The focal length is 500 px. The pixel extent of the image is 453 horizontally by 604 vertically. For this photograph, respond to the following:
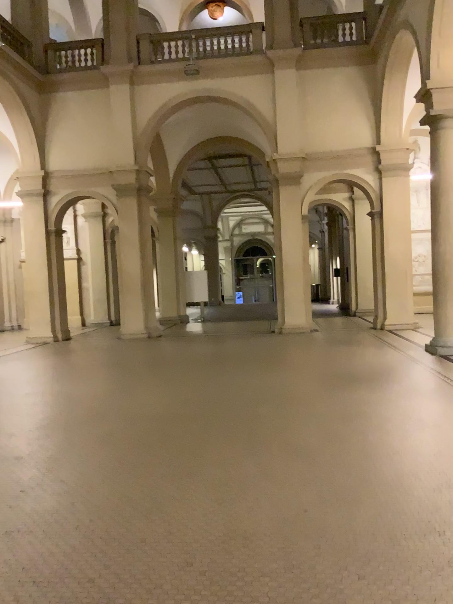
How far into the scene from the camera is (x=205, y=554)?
2668 mm

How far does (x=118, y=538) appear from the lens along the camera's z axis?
9.46ft

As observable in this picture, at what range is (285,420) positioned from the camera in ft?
16.4

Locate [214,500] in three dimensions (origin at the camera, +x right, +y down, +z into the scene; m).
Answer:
(-0.07, 1.35, 3.31)

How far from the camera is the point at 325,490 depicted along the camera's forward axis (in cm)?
339

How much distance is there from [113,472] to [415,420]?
2837 mm

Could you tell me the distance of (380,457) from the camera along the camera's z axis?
394 centimetres

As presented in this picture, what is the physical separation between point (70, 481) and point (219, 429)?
154 centimetres

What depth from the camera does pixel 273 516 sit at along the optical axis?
10.0 ft

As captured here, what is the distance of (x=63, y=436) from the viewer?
15.7 feet

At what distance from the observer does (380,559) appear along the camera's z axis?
2568 millimetres

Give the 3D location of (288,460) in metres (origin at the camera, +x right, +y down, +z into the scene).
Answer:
(0.49, 1.30, 3.97)

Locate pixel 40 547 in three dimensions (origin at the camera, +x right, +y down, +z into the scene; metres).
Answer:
(-1.04, 1.41, 2.82)

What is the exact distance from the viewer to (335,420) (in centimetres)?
492
